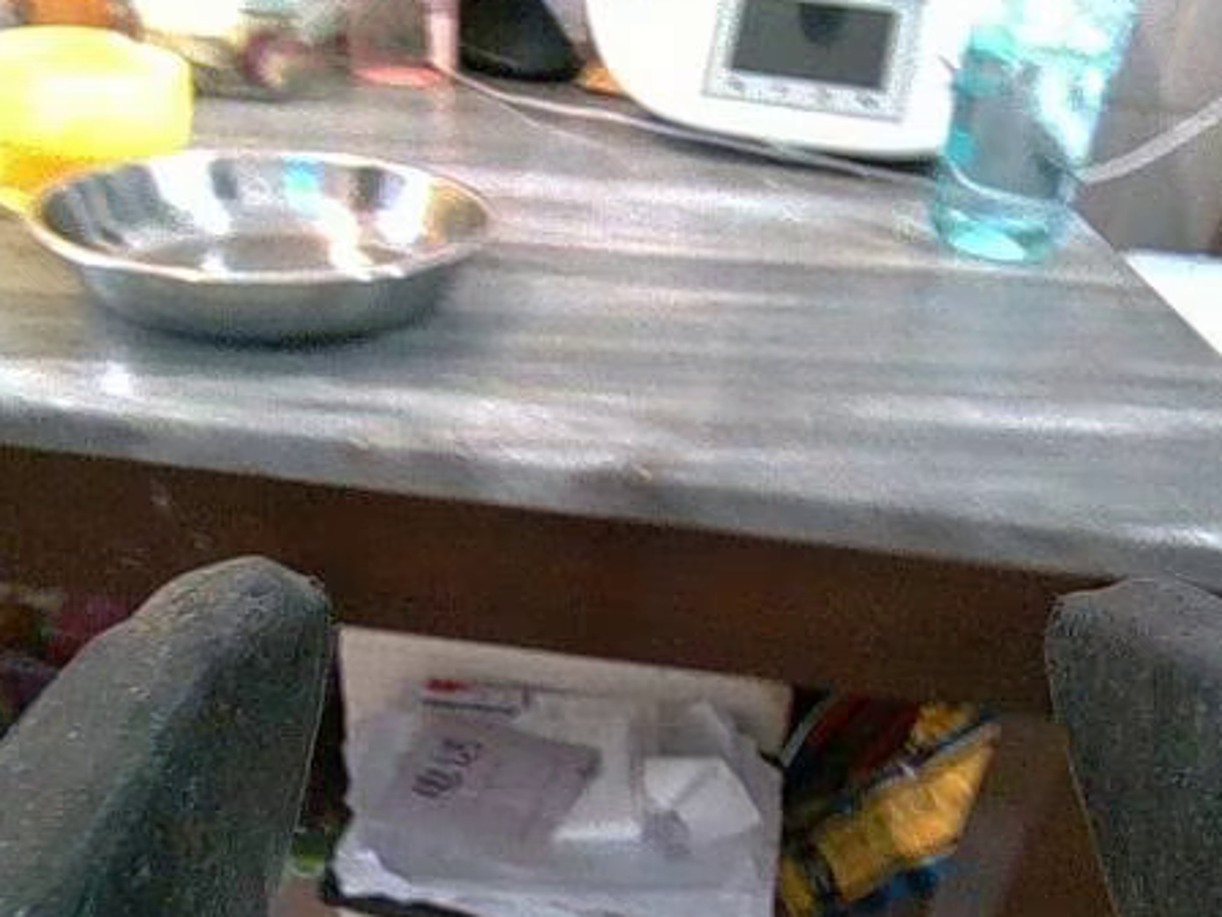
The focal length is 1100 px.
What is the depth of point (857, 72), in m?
0.618
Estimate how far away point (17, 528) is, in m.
0.348
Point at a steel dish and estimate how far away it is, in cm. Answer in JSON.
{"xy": [208, 244], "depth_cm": 41.2}
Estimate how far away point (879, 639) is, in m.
0.344
